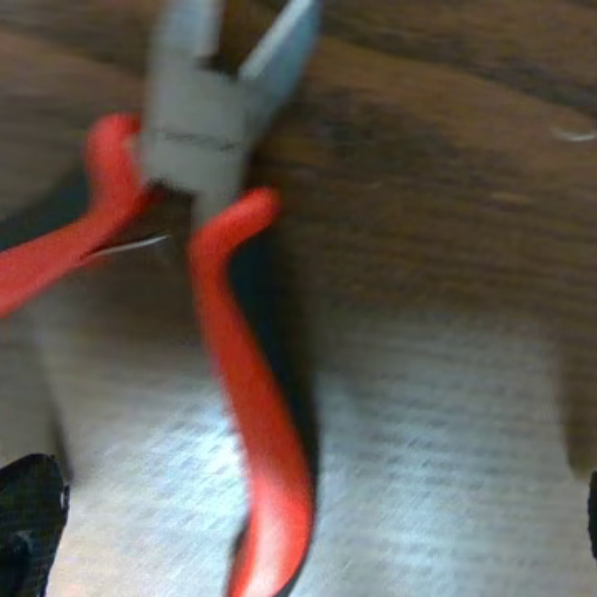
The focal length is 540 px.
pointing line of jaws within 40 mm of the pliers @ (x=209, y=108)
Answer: No.
